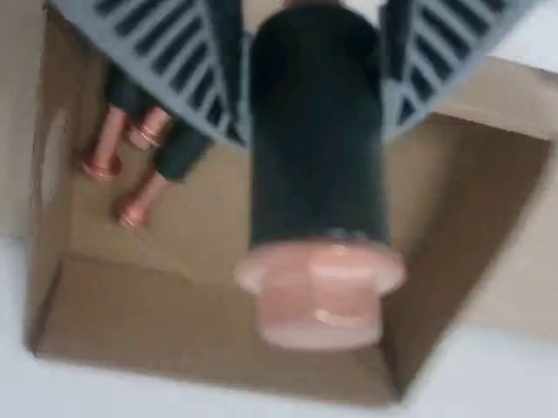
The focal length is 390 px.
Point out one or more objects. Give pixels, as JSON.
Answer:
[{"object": "black sleeve", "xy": [315, 131]}, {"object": "box", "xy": [210, 347]}]

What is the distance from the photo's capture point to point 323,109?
74 millimetres

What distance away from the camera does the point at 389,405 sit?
26.0 centimetres

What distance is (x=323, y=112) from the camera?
0.07 metres
